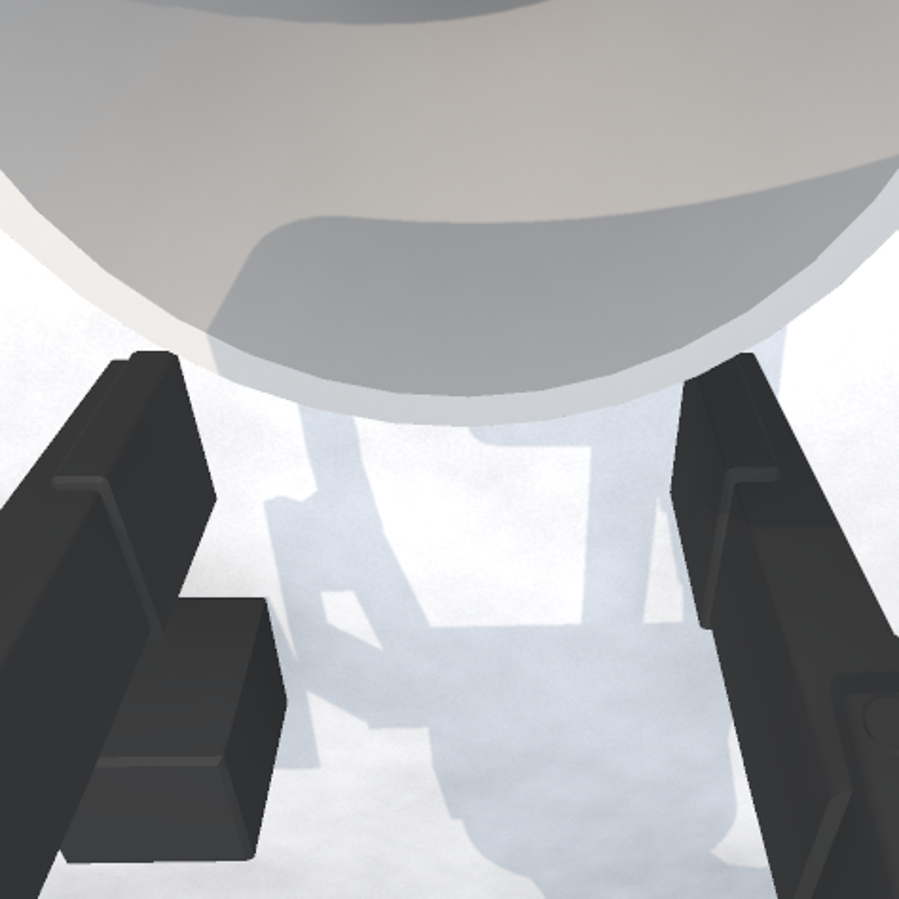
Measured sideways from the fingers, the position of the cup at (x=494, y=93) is 0.008 meters right.
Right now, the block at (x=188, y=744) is 0.118 meters from the gripper tips.
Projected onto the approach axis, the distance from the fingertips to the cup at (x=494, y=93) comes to 0.013 meters.
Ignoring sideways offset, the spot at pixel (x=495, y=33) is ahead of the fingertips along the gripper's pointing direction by 0.032 meters.
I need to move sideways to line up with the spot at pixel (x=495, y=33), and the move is 0.008 meters right.
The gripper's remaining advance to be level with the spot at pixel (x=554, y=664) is 0.059 meters.
